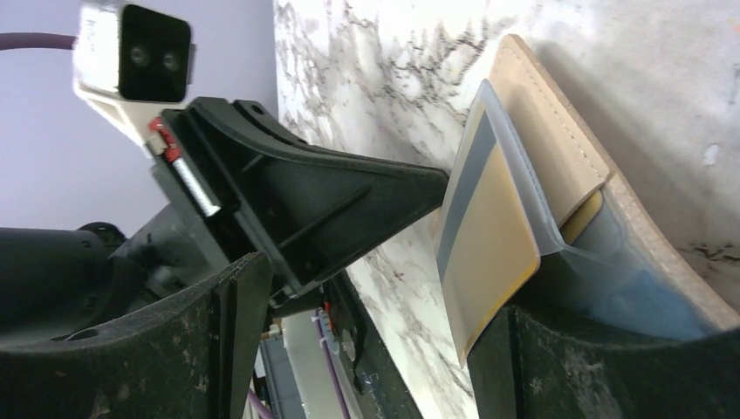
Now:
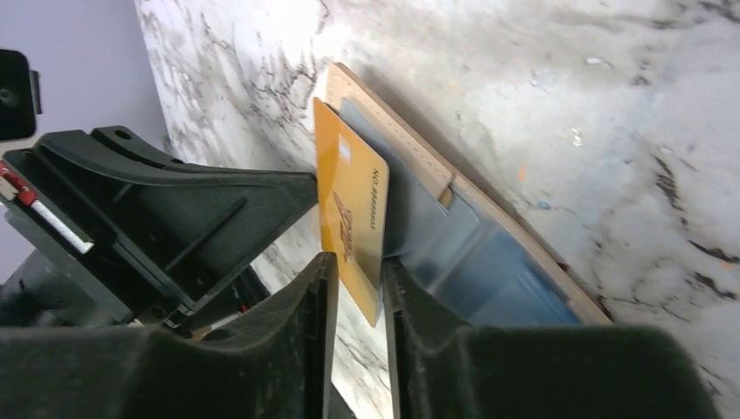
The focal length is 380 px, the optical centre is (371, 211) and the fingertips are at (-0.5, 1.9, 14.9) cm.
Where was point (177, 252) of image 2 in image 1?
[292, 232]
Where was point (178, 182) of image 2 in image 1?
[307, 159]
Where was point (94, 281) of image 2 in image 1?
[214, 245]
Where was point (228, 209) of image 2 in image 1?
[350, 196]
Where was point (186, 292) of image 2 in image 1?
[294, 274]
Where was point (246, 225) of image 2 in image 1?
[365, 215]
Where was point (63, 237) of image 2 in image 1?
[194, 197]
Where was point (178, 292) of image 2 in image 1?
[287, 272]
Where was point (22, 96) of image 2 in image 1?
[181, 64]
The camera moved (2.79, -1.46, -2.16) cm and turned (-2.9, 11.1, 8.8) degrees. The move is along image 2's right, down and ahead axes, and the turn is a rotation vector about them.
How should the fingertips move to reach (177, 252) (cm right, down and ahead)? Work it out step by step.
In image 1: (292, 232)
Lens distortion: small
Corrected for the turn = (292, 232) rotated by (2.9, -11.1, -8.8) degrees = (215, 232)
Shift in x = 215 - 177 = 38 px
Pixels from centre = 215 - 371 = -156 px
Depth = (focal length * move right - pixels from centre * move ahead) / shift = (380 * 2.79 - (-156) * (-2.16)) / 38 = (1060.2 - 336.96) / 38 = 723.24 / 38 = 19.0 cm
Right of the camera = (x - centre x) * depth / focal length = (177 - 371) * 19.0 / 380 = -9.7 cm
Down from the camera = (y - centre y) * depth / focal length = (252 - 211) * 19.0 / 380 = 2.0 cm
Offset = (right, down, depth) - fingertips = (-9.7, 2.0, 19.0) - (-0.5, 1.9, 14.9) = (-9.2, 0.1, 4.1) cm
Would the fingertips close on that exact spot? no
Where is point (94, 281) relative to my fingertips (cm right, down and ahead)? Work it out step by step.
In image 1: (214, 245)
Lens distortion: small, but the shift is too small to rely on once the turn is undone
Depth ~ 16.4 cm
Right of the camera ~ -12.1 cm
Down from the camera ~ 3.1 cm
Offset = (right, down, depth) - fingertips = (-12.1, 3.1, 16.4) - (-0.5, 1.9, 14.9) = (-11.6, 1.2, 1.5) cm
Would the fingertips close on that exact spot? no
